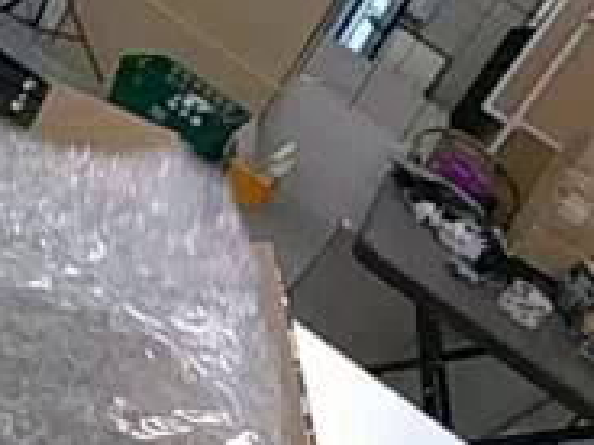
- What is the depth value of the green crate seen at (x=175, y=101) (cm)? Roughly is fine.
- 322 centimeters
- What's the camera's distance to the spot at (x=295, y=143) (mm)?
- 3498 millimeters
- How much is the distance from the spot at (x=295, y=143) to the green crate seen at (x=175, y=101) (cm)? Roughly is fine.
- 63 centimeters
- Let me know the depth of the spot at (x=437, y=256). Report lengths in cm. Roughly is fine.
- 141 centimeters
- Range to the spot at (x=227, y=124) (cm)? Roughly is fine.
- 321 centimeters
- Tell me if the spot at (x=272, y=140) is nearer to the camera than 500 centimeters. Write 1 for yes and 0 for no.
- 1
